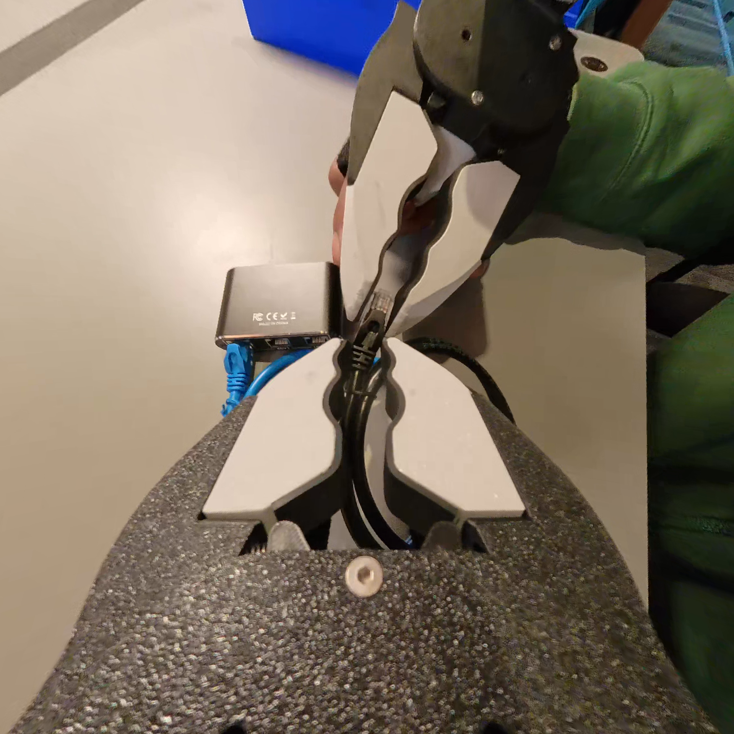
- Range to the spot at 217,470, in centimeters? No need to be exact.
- 7 centimeters
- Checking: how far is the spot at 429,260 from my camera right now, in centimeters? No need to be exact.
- 14 centimeters
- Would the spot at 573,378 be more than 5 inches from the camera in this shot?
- yes
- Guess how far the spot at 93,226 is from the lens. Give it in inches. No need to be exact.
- 9 inches
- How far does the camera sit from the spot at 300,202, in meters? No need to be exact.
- 0.25 meters
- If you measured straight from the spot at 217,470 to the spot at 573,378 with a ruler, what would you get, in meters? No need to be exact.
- 0.23 meters
